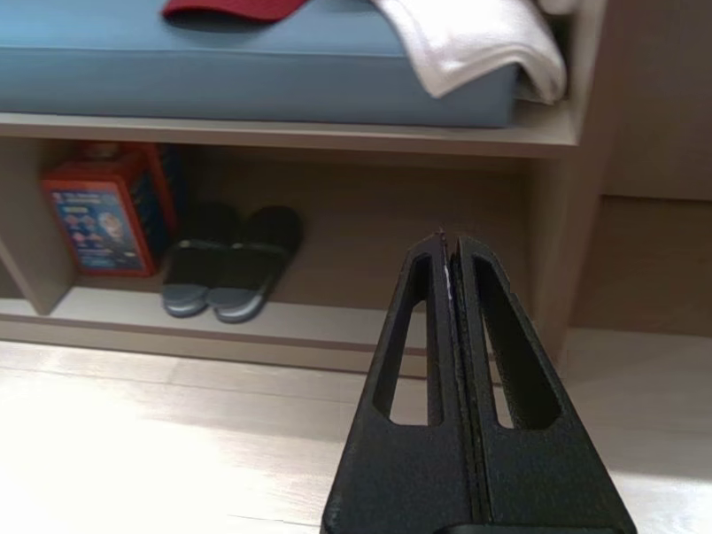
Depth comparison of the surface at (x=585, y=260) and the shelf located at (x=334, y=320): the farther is the surface at (x=585, y=260).
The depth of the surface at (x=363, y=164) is 1227 millimetres.
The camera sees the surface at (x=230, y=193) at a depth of 1190 millimetres.
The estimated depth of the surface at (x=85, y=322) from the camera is 969 millimetres.
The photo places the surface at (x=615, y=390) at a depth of 861 millimetres.
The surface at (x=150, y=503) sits 798 millimetres from the camera.
